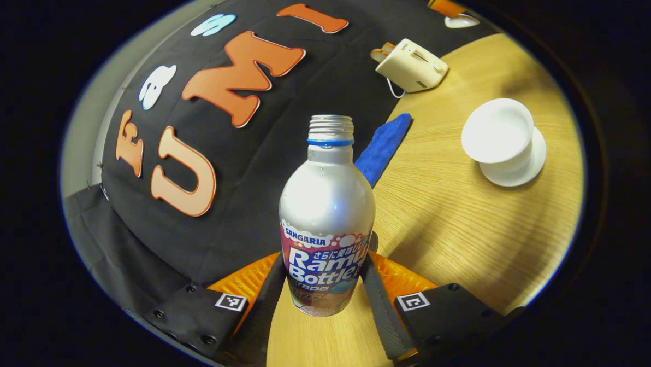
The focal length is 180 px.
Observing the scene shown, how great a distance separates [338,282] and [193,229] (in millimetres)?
587

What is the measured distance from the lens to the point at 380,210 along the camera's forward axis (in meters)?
0.30

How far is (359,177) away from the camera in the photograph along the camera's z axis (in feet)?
0.31

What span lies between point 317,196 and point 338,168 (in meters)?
0.02

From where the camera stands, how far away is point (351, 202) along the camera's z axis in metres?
0.09

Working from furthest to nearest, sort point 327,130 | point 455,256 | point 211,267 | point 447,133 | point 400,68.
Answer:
1. point 211,267
2. point 400,68
3. point 447,133
4. point 455,256
5. point 327,130

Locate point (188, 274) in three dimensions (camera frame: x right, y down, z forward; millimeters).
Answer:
(-546, 422, 444)

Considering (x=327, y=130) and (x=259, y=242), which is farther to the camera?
(x=259, y=242)

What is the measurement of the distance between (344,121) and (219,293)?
0.12m

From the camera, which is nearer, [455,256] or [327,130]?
[327,130]

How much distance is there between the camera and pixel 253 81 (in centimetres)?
41.9

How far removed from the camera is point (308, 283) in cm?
9.9

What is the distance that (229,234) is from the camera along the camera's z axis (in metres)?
0.50

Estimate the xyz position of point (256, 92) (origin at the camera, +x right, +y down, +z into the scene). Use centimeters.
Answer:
(-20.9, -31.8, 44.1)

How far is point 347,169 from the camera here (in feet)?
0.30

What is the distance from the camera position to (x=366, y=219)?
0.298 feet

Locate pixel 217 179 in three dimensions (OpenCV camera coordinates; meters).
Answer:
(-0.329, -0.015, 0.458)

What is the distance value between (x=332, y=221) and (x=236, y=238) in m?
0.56

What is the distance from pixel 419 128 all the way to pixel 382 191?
7.30 inches

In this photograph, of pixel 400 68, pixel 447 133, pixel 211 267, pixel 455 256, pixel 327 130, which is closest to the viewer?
pixel 327 130

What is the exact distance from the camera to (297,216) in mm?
88

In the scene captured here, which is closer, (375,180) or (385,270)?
(385,270)

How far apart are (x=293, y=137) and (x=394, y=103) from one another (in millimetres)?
401
